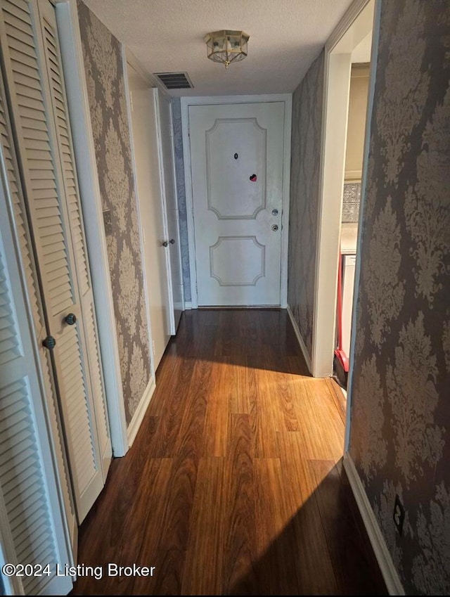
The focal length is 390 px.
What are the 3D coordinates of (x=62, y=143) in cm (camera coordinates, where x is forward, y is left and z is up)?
(140, 59, 56)

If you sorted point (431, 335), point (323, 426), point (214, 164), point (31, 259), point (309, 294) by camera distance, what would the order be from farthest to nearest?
point (214, 164)
point (309, 294)
point (323, 426)
point (31, 259)
point (431, 335)

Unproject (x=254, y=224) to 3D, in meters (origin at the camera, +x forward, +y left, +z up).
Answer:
(3.87, -0.29, 0.74)

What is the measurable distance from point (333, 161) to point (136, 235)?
48.3 inches

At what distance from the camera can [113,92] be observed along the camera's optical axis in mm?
1911

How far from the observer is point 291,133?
11.7 ft

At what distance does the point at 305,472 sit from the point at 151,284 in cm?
152

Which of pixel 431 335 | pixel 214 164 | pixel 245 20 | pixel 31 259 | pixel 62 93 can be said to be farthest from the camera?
pixel 214 164

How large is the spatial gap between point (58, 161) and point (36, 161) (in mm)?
141

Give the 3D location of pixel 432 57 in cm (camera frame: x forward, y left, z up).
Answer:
(94, -51, 59)

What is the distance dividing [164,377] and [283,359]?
2.94ft

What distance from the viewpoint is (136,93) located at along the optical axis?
2.36m

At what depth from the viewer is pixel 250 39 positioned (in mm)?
2006

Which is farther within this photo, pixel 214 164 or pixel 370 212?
pixel 214 164

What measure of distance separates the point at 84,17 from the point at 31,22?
0.48m

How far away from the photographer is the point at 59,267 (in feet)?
4.40

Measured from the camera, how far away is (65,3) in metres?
1.38

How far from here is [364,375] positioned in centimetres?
152

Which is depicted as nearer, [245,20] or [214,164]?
[245,20]

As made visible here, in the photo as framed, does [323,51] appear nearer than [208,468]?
No

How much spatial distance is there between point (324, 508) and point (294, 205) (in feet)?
8.39

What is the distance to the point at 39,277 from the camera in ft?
3.93

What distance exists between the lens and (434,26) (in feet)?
3.06
